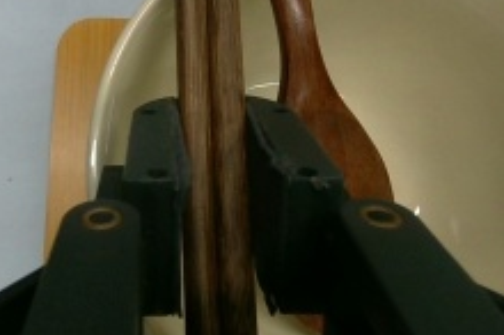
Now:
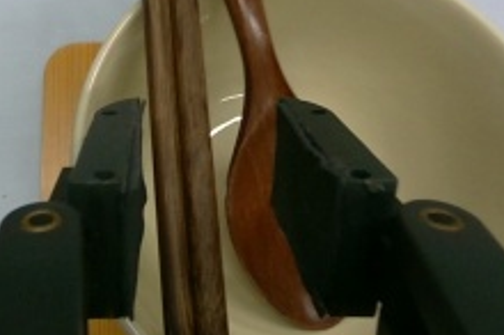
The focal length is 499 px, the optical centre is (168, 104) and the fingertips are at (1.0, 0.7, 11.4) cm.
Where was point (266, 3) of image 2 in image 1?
out of view
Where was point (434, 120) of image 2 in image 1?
[484, 122]
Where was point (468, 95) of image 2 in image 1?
out of view
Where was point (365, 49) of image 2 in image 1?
[413, 40]
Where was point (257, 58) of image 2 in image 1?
[298, 46]
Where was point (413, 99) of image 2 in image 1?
[462, 98]
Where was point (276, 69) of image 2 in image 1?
[317, 60]
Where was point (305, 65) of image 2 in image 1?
[345, 54]
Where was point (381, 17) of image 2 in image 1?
[434, 6]
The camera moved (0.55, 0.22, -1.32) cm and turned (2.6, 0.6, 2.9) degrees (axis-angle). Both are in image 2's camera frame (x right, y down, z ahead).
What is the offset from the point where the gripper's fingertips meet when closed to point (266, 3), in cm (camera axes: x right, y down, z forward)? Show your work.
In image 1: out of view, so can't triangulate
Estimated depth: about 14.9 cm
Right of the camera = (x - centre x) * depth / focal length = (266 - 168) * 14.9 / 499 = 2.9 cm
Down from the camera = (y - centre y) * depth / focal length = (3 - 104) * 14.9 / 499 = -3.0 cm
Offset = (right, down, depth) - fingertips = (2.9, -3.0, 14.9) - (1.0, 0.7, 11.4) = (1.9, -3.7, 3.5) cm
Would the fingertips close on that exact spot? no
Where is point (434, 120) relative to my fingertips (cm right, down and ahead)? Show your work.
In image 1: (484, 122)
Lens distortion: small
With the camera's turn undone = (484, 122) rotated by (-2.6, -0.6, -2.9) degrees = (478, 129)
Shift in x = 478 - 434 = 44 px
Pixels from centre = 478 - 168 = 310 px
Depth = (focal length * move right - pixels from centre * move ahead) / shift = (499 * 0.55 - 310 * (-1.32)) / 44 = (274.45 - (-409.2)) / 44 = 683.65 / 44 = 15.5 cm
Right of the camera = (x - centre x) * depth / focal length = (434 - 168) * 15.5 / 499 = 8.3 cm
Down from the camera = (y - centre y) * depth / focal length = (120 - 104) * 15.5 / 499 = 0.5 cm
Offset = (right, down, depth) - fingertips = (8.3, 0.5, 15.5) - (1.0, 0.7, 11.4) = (7.3, -0.2, 4.1) cm
Would the fingertips close on that exact spot? no
